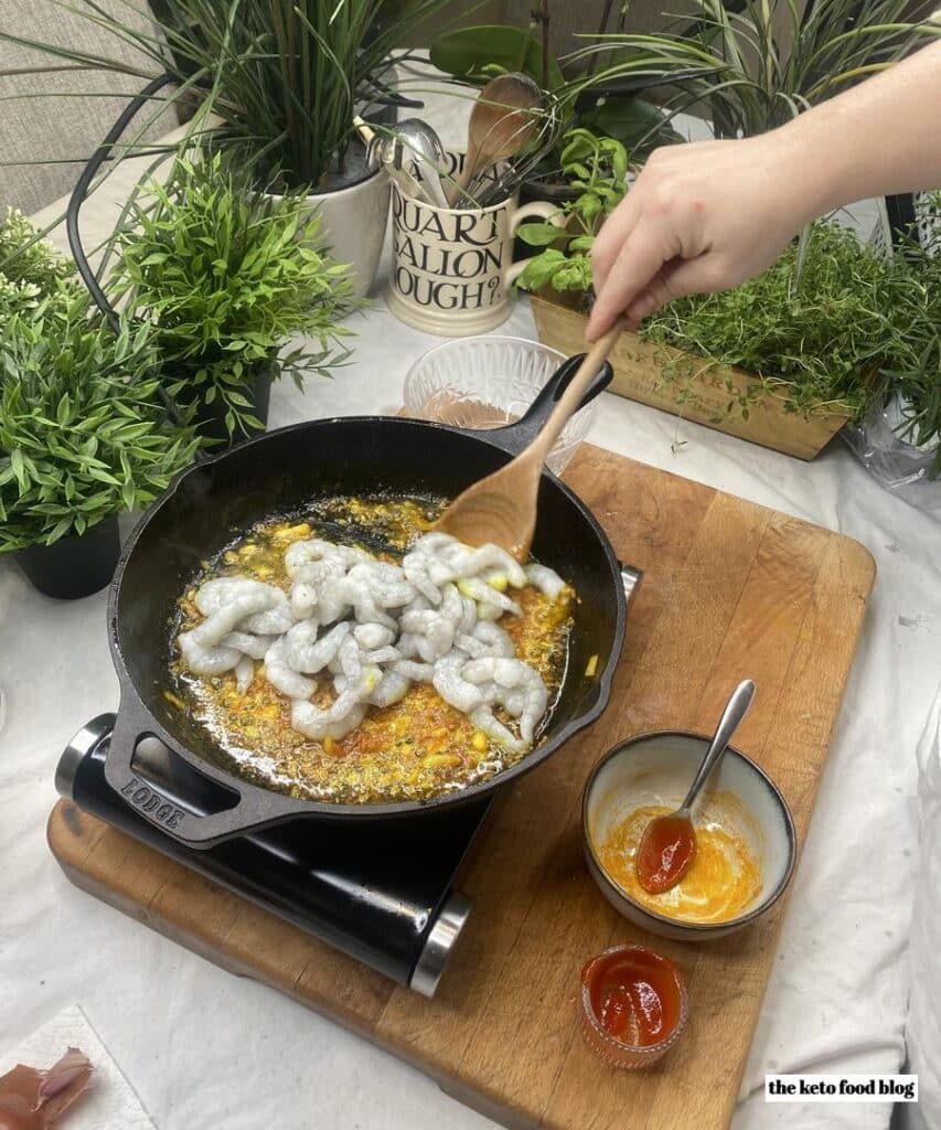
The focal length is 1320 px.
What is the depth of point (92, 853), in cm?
67.6
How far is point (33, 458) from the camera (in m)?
0.70
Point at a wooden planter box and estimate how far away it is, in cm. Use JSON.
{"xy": [696, 390], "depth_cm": 91.6}
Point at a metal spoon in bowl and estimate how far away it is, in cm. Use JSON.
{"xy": [677, 827], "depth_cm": 67.1}
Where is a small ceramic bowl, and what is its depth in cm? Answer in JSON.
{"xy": [667, 788], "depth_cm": 69.5}
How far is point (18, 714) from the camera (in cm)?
75.7
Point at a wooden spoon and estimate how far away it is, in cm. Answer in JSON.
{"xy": [521, 475], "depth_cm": 71.3}
